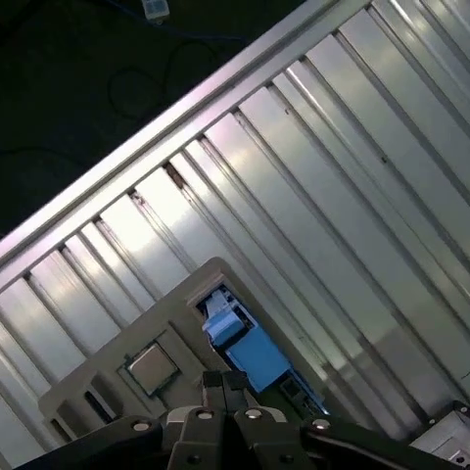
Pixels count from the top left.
### Let's figure out how wide the small square processor chip located at (152, 367) is. (in cm)
3.2 centimeters

### The small square processor chip located at (152, 367) or the object located at (248, 351), which one's closer?
the object located at (248, 351)

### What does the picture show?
A black robot gripper is above a grey-brown tray holding a blue part and a small square piece, on a ridged metal surface.

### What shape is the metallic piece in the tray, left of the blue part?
It is roughly square.

### What distance separates the object located at (248, 351) from the small square processor chip located at (152, 367)? (in cm)
16.2 centimeters

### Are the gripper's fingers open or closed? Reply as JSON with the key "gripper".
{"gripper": "closed"}

